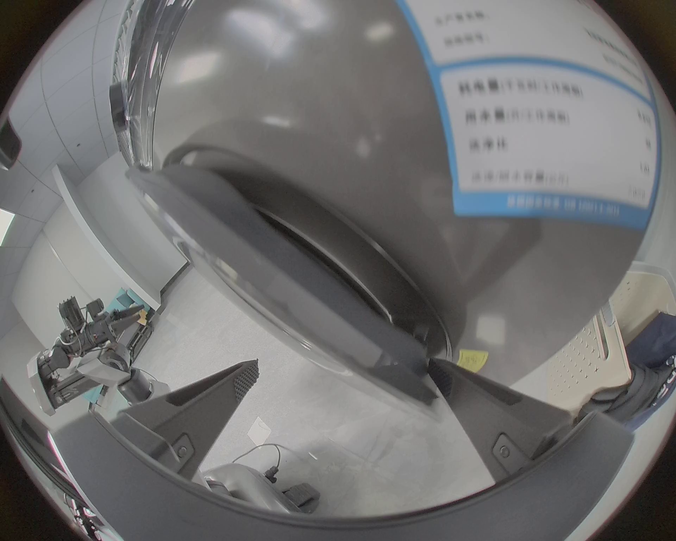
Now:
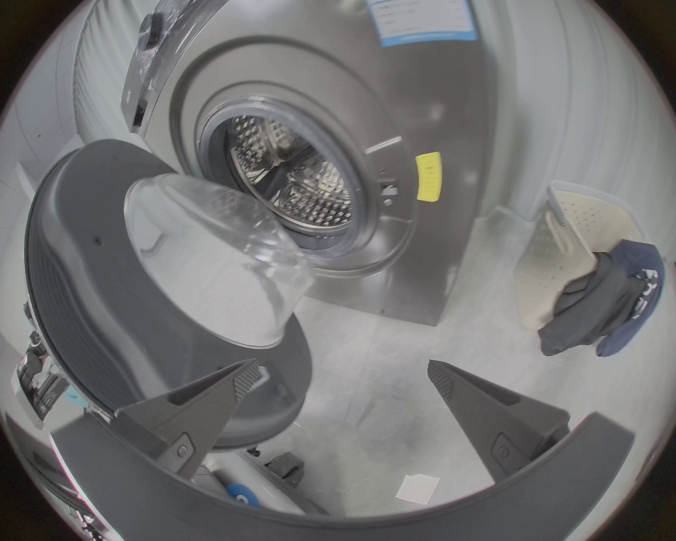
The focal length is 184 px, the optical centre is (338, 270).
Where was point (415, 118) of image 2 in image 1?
[466, 322]
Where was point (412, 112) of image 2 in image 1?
[464, 316]
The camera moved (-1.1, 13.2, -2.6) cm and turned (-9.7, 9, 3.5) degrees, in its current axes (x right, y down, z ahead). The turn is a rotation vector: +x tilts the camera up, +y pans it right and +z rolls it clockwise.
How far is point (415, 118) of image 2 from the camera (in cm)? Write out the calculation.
Match in image 1: (466, 322)
Lens distortion: too large to triangulate
Depth by eye ≈ 11.5 cm
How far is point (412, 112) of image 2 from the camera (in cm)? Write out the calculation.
Match in image 1: (464, 316)
Lens distortion: too large to triangulate
Depth by eye ≈ 11.2 cm
